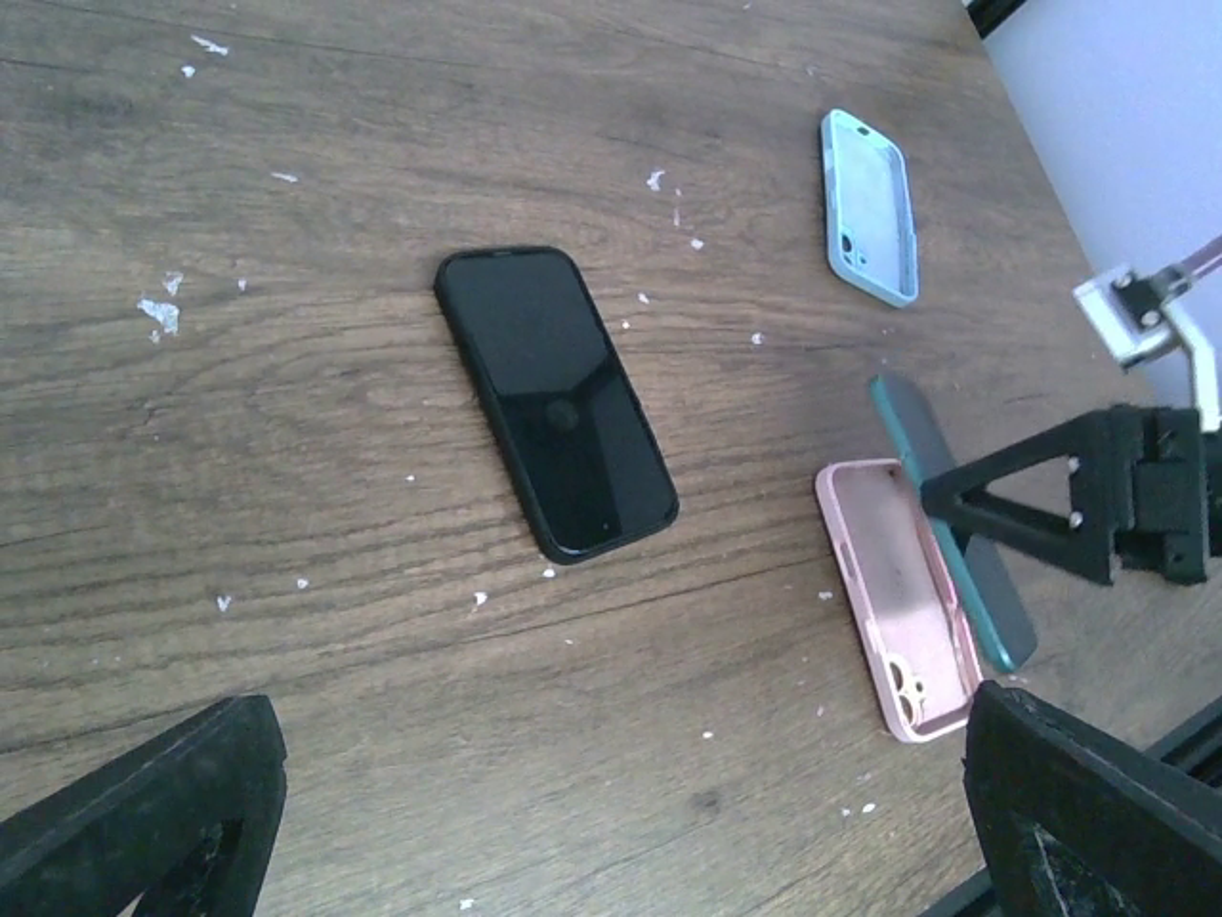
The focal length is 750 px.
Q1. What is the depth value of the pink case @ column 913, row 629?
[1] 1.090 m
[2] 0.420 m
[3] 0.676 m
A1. [2]

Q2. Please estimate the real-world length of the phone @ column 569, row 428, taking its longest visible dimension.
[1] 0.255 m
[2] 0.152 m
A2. [2]

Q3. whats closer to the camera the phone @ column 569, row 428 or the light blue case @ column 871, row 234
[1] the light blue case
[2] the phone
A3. [2]

